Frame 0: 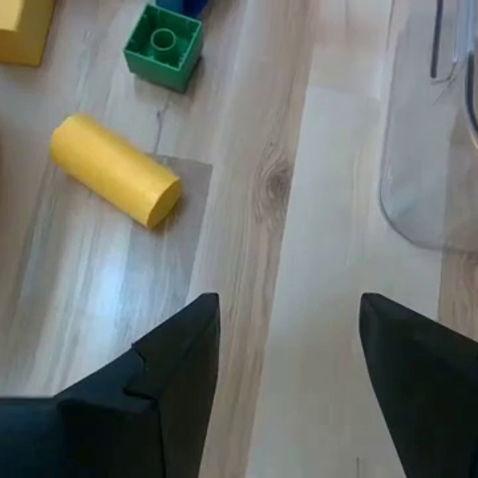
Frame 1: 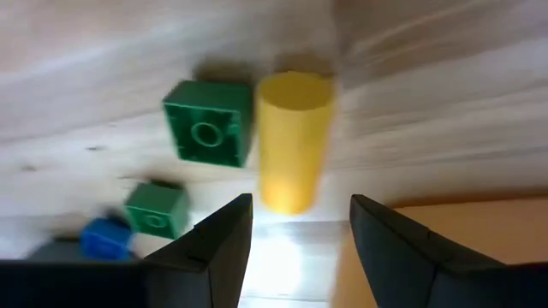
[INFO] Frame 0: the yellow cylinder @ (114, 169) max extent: 68 millimeters.
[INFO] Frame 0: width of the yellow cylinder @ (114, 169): 30 millimeters.
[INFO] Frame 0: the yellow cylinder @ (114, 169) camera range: 206 millimeters.
